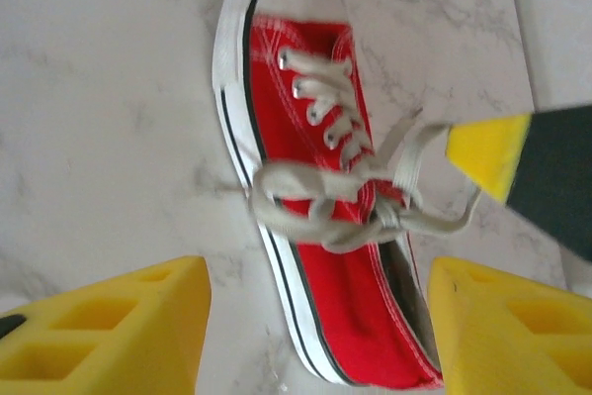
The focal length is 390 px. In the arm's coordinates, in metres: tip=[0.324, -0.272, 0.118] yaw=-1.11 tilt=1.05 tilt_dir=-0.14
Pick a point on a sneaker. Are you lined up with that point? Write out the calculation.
Sneaker: at (323, 133)
Where the gripper would land if lowered straight down: (150, 269)
Gap right in the picture ≈ 0.065 m
Gap up in the picture ≈ 0.070 m
Picture right, in the arm's axes = (cos(yaw), sin(yaw)) = (cos(-1.11), sin(-1.11)) = (0.445, -0.896)
Picture up, in the arm's axes = (-sin(yaw), cos(yaw)) = (0.896, 0.445)
Move = gap right × picture right + gap up × picture up = 0.065 × (0.445, -0.896) + 0.070 × (0.896, 0.445) = (0.092, -0.027) m
New position = tip + move = (0.324, -0.272) + (0.092, -0.027) = (0.416, -0.299) m
Length of the move = √(0.092² + (-0.027)²) = 0.096 m
Lined up (within 0.02 m)? 0.096 ≥ 0.02, so no
